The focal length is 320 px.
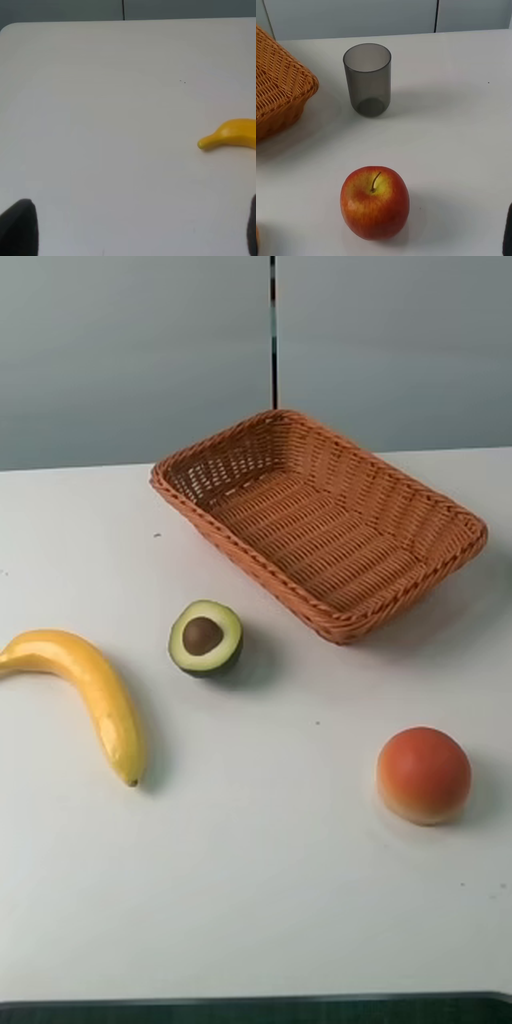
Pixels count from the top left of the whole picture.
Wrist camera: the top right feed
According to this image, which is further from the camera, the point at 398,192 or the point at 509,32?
the point at 509,32

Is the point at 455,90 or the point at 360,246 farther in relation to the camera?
the point at 455,90

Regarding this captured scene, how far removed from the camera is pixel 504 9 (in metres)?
0.718

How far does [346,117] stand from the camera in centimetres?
51.5

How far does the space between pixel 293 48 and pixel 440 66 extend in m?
0.294

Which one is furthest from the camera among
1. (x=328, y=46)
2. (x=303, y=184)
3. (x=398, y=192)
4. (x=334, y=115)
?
(x=328, y=46)

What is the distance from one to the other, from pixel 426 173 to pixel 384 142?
0.080m

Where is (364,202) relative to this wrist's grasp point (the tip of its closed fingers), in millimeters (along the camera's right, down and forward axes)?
(-19, 46, 217)

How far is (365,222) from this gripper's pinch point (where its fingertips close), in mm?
222

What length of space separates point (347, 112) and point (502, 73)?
11.00 inches

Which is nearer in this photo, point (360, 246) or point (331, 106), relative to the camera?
point (360, 246)

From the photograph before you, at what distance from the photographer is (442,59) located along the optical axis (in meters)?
0.609

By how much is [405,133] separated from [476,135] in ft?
0.340

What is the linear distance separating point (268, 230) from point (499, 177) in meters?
0.303

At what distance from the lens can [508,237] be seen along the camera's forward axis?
118 mm

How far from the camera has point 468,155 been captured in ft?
1.512

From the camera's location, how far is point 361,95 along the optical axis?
0.477m

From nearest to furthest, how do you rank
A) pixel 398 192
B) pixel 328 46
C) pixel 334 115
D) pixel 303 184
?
pixel 398 192 < pixel 303 184 < pixel 334 115 < pixel 328 46

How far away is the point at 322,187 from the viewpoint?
1.410 ft

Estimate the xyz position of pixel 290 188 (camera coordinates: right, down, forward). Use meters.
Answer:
(-0.126, 0.081, 0.430)

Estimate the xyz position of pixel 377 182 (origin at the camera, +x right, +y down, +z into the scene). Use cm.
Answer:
(-0.7, 6.0, 35.6)

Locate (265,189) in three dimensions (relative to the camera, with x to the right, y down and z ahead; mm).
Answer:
(-161, 83, 429)

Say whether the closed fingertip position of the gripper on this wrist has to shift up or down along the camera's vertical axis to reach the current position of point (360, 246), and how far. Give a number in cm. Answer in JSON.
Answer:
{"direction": "down", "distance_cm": 10.7}

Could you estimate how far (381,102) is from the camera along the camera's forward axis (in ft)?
1.627

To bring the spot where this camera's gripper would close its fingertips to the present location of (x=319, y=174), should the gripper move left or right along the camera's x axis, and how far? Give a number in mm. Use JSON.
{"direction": "left", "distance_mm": 89}

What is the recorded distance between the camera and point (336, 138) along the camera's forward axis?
1.595ft

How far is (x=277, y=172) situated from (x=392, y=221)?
0.650 ft
